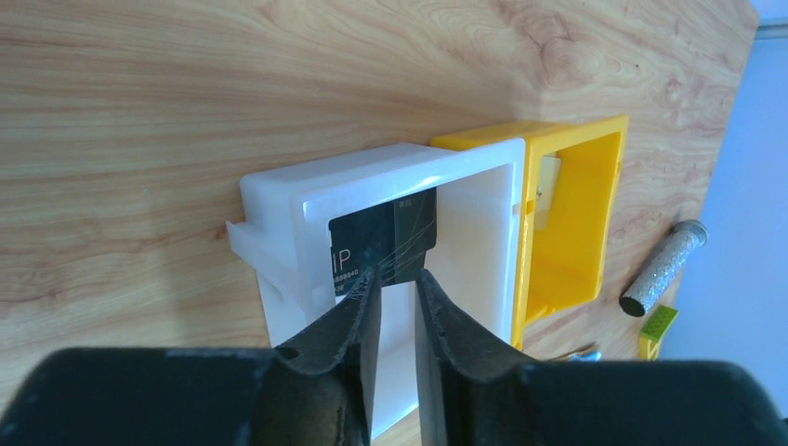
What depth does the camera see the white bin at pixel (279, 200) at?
Roughly 153 millimeters
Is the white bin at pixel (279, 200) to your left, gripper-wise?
Yes
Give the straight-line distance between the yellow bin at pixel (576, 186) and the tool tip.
Roughly 197 millimeters
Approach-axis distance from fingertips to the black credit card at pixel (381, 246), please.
Roughly 43 millimeters
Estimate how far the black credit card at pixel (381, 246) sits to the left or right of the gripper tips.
Left: 9 millimeters
